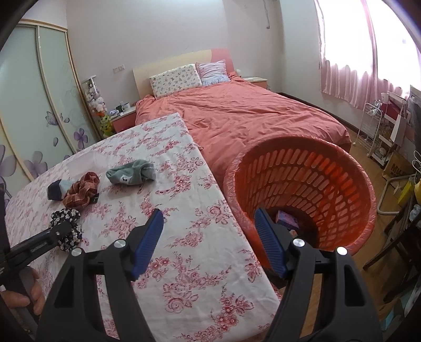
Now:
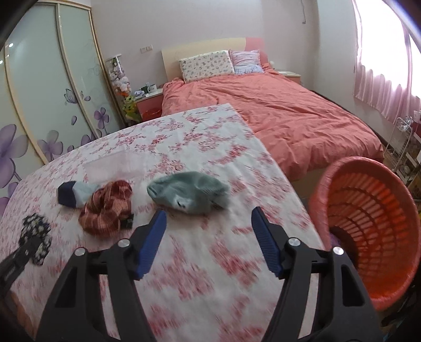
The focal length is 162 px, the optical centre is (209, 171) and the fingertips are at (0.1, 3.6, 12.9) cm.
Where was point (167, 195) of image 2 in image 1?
[116, 174]
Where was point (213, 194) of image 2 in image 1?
[141, 168]
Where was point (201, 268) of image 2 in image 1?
[133, 217]
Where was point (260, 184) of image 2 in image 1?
[180, 163]
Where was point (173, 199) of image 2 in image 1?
[120, 177]
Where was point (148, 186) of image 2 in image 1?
[107, 172]
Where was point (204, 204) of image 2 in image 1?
[138, 177]
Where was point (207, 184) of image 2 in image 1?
[139, 164]
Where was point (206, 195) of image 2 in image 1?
[138, 170]
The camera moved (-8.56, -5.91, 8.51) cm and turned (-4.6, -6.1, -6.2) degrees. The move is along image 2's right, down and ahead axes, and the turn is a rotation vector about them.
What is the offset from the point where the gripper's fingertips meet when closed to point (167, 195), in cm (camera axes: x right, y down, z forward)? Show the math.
Same point in image 1: (116, 174)
Lens distortion: noticeable, but triangulation still works here
Without the rotation = (116, 174) rotated by (4.6, 6.1, 6.2) degrees = (138, 152)
Parallax in y = 152 − 195 = -43 px
Pixels from centre = 152 − 171 = -19 px
Depth = (focal length × move down − pixels from centre × move ahead) / parallax = (162 × (-5.91) − (-19) × 8.51) / (-43) = (-957.42 − (-161.69)) / (-43) = -795.73 / (-43) = 18.5 cm
Right of the camera ≈ -5.0 cm
Down from the camera ≈ 2.8 cm
Offset = (right, down, depth) − fingertips = (-5.0, 2.8, 18.5) − (0.1, 3.6, 12.9) = (-5.1, -0.8, 5.6) cm
If I closed now, would that point be between the fingertips? no
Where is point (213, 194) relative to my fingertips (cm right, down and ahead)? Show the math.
Same point in image 1: (141, 168)
Lens distortion: too large to triangulate
Estimated depth ≈ 17.4 cm
Right of the camera = (x − centre x) × depth / focal length = (213 − 209) × 17.4 / 162 = 0.4 cm
Down from the camera = (y − centre y) × depth / focal length = (194 − 171) × 17.4 / 162 = 2.5 cm
Offset = (right, down, depth) − fingertips = (0.4, 2.5, 17.4) − (0.1, 3.6, 12.9) = (0.3, -1.1, 4.5) cm
If I closed now, would that point be between the fingertips? no
